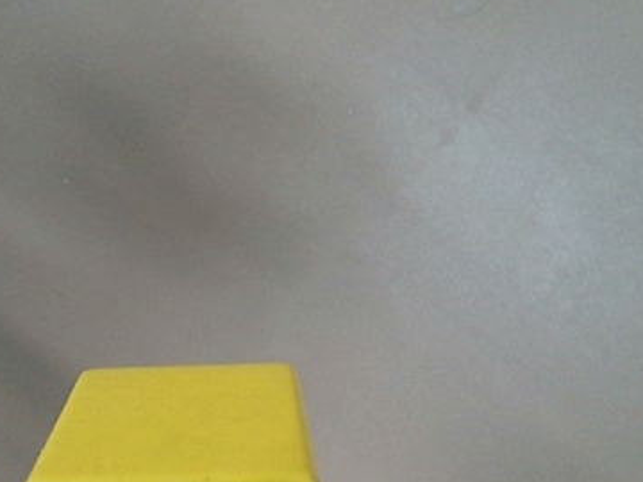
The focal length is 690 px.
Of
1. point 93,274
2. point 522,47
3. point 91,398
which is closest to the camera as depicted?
point 91,398

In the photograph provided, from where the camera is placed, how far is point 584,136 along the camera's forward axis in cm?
37.4

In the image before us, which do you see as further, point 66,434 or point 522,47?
point 522,47

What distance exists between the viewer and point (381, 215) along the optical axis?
1.258 feet

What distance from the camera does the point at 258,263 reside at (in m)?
0.39

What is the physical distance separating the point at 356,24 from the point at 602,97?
0.13 metres

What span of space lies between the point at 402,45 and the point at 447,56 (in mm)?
23

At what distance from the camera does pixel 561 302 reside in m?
0.39

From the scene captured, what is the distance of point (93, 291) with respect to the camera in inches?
15.53

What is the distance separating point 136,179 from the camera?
1.254 ft

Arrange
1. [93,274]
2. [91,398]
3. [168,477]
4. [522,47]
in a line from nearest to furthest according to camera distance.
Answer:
1. [168,477]
2. [91,398]
3. [522,47]
4. [93,274]

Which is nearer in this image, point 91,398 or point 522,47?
point 91,398

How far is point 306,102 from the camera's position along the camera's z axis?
1.225ft

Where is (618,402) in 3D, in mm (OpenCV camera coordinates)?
(163, 90, 399)

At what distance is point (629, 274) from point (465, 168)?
104mm

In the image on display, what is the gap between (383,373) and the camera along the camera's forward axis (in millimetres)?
400

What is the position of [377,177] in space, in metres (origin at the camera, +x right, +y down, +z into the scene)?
(0.029, -0.034, 0.380)

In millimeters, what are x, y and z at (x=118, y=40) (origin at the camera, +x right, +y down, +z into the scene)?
(-110, -109, 369)

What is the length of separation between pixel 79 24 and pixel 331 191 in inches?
6.49

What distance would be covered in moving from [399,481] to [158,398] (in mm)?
300

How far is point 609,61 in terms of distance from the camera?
0.37 meters

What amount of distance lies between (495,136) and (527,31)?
53mm

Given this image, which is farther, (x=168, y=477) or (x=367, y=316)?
(x=367, y=316)
